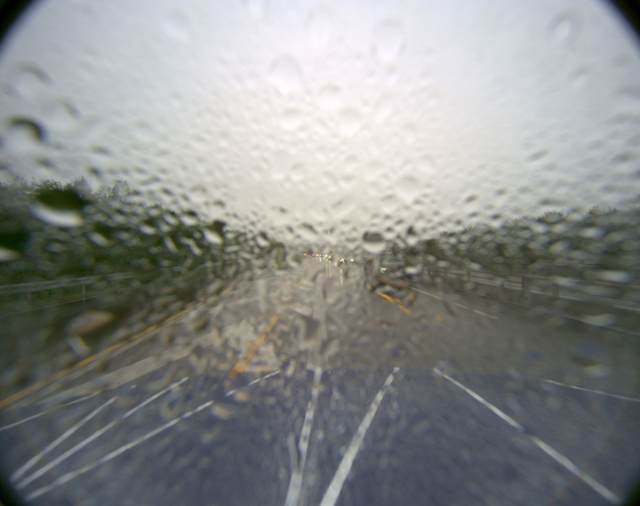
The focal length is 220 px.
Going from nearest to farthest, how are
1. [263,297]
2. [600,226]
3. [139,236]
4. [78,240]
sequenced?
[263,297], [78,240], [139,236], [600,226]

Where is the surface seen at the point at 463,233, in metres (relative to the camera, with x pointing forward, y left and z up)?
(61.12, -38.60, 5.89)

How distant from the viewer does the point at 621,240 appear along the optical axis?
2856 cm

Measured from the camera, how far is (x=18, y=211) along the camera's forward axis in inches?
405

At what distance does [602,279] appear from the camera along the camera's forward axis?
10581mm

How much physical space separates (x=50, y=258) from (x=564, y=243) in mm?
55982

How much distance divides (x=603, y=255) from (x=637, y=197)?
24.8 feet

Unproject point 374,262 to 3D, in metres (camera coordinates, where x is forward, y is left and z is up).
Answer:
(11.83, -2.80, -0.35)

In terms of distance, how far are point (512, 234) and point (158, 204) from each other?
199 feet

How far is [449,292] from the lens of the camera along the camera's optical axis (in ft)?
30.5

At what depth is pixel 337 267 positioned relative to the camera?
27.0 metres

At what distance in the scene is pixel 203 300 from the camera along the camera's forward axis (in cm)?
856

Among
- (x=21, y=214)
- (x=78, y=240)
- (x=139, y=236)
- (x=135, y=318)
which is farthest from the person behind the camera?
(x=139, y=236)

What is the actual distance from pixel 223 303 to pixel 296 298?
2651 mm

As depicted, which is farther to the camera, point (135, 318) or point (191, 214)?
point (191, 214)

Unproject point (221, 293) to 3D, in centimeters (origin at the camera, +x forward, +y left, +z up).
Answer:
(1005, 445, -171)

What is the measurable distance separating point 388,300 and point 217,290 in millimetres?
7993

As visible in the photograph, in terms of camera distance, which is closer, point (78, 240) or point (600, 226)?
point (78, 240)

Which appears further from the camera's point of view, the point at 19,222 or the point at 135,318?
the point at 19,222

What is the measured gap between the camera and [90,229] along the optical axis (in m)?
14.7

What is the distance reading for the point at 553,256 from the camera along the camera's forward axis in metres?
12.7

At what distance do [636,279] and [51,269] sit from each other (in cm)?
2693

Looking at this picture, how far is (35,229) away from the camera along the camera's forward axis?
11.1 m
